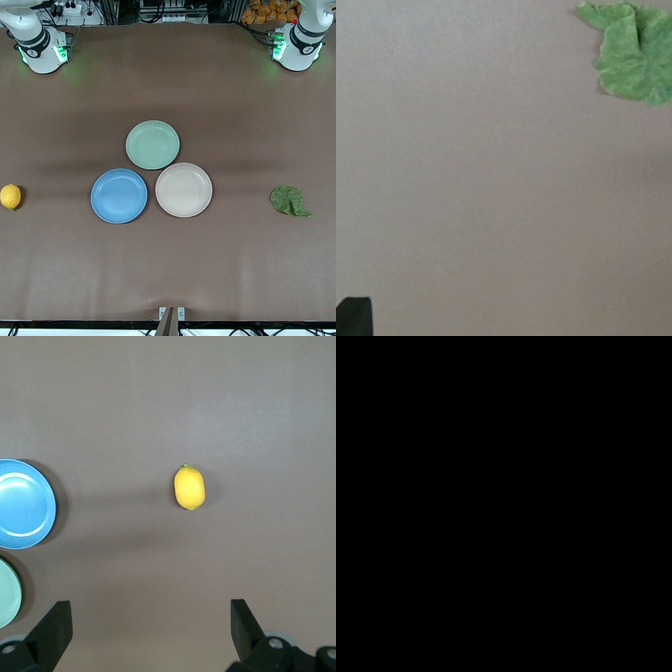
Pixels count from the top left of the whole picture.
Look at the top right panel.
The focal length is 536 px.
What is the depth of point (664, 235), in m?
0.637
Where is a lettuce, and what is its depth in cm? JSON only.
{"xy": [644, 54], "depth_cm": 59.5}
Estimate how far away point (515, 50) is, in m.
0.603
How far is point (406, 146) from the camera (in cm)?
62.7
